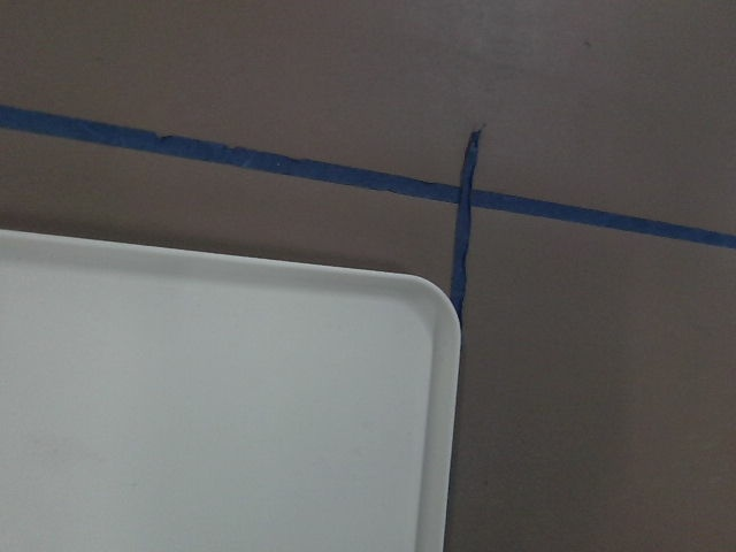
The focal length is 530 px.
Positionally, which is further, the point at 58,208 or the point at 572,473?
the point at 572,473

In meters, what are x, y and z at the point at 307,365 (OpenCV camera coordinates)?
(-0.031, 0.044, 0.273)

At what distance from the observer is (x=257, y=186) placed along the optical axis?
268mm

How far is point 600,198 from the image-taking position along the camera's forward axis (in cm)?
34.3

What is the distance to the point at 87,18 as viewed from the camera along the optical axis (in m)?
0.244

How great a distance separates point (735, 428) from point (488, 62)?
0.309 metres

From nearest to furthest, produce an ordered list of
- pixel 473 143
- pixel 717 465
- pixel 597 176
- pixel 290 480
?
pixel 290 480 < pixel 473 143 < pixel 597 176 < pixel 717 465

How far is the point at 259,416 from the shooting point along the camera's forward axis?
264mm

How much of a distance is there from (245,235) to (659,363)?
28.2cm

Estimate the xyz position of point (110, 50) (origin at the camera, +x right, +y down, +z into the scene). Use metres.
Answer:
(-0.119, -0.106, 0.247)

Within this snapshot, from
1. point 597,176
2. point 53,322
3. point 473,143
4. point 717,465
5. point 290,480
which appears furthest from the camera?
point 717,465

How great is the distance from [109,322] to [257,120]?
0.120 metres

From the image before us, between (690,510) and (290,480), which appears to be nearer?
(290,480)

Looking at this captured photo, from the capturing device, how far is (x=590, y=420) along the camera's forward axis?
33.6 cm

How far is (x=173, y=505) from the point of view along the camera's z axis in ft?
0.819

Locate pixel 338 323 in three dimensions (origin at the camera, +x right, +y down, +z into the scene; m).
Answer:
(-0.016, 0.023, 0.279)

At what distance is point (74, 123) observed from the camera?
0.790ft

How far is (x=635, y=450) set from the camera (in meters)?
0.348

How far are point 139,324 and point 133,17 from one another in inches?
5.67

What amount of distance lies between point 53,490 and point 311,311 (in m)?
0.139

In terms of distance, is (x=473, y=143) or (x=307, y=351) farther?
(x=473, y=143)

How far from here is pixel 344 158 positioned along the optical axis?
0.284m

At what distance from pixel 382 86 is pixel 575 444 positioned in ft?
0.798
